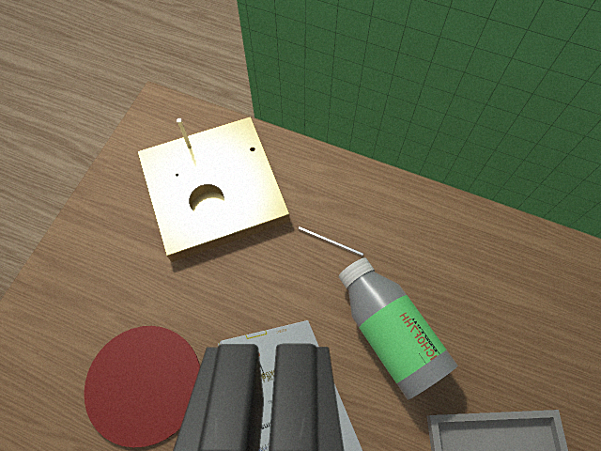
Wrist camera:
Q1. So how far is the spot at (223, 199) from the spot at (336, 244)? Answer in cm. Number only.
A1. 12.1

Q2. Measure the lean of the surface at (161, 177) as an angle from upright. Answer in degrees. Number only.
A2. 90

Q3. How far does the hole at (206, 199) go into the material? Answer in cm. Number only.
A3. 1.7

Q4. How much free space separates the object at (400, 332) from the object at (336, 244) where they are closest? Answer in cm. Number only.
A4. 1.8

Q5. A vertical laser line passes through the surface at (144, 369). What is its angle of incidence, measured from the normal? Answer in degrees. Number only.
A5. 0

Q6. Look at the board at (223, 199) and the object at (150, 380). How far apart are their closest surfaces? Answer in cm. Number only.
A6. 6.2

